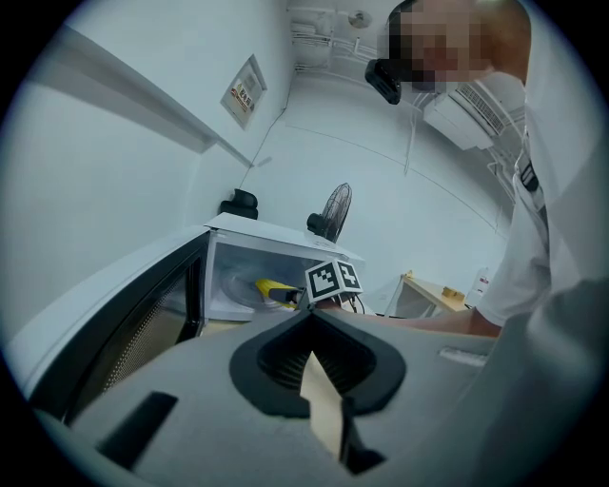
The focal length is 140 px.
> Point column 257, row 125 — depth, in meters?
About 1.224 m
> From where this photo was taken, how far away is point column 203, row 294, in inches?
About 10.1 in
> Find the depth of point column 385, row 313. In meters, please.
About 1.824 m
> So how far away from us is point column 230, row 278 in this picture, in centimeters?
About 45.8 cm
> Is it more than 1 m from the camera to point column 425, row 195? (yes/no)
Yes
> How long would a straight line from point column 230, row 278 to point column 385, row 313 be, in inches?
About 85.3 in
